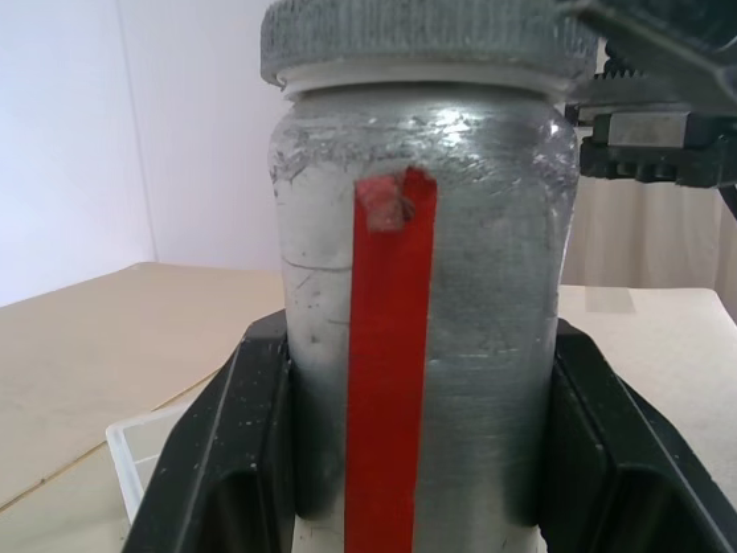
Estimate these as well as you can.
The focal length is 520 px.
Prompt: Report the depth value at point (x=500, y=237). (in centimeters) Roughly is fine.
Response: ~6 cm

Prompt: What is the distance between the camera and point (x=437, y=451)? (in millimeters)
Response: ~66 mm

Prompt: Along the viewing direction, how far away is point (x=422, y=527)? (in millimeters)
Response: ~69 mm

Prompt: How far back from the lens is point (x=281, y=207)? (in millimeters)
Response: ~70 mm

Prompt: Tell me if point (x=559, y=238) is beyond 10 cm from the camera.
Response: no

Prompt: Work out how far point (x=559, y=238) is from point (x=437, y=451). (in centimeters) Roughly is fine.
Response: ~3 cm

